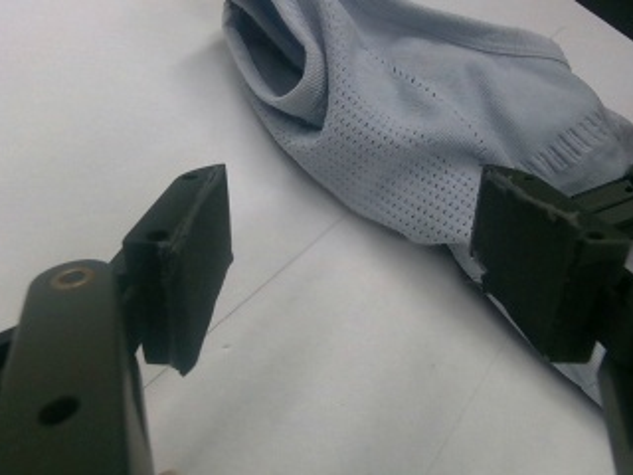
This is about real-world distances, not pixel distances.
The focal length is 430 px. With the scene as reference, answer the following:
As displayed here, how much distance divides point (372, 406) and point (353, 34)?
0.16 meters

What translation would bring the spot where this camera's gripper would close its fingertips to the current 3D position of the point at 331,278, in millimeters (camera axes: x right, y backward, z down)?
(-5, -73, 10)

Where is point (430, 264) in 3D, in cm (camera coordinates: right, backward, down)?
(5.5, -20.6, 1.3)

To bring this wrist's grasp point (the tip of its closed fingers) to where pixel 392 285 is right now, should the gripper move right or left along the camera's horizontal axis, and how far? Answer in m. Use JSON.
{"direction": "right", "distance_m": 0.023}

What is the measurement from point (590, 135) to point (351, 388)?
0.534ft

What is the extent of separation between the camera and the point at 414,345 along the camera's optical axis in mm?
182

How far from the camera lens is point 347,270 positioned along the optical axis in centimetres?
19.1

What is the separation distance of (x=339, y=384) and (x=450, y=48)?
0.17m

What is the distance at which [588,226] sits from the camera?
77mm

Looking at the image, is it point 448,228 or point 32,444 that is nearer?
point 32,444

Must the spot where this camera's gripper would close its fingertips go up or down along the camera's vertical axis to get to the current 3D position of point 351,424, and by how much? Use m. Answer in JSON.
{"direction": "down", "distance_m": 0.062}

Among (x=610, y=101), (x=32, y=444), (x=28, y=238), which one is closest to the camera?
(x=32, y=444)

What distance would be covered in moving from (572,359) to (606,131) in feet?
0.54

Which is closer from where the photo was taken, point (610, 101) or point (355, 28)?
point (355, 28)

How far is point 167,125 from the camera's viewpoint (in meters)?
0.20

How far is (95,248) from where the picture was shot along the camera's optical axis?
16.4 centimetres

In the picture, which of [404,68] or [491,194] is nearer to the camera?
[491,194]

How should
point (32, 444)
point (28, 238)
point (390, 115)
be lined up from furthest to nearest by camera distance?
1. point (390, 115)
2. point (28, 238)
3. point (32, 444)

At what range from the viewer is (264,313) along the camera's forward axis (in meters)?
0.17

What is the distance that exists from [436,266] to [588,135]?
0.10m

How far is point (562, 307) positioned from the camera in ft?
0.27

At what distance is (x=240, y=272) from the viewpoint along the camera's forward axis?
0.18 metres

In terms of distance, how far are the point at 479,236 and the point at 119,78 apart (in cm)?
18.5

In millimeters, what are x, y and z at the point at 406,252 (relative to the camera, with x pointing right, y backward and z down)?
(43, -205, 7)

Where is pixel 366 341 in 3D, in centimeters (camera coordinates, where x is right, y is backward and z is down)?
(2.1, -17.7, 4.3)

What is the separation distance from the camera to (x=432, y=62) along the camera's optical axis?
8.26 inches

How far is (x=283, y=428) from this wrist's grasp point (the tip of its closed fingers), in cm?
7.4
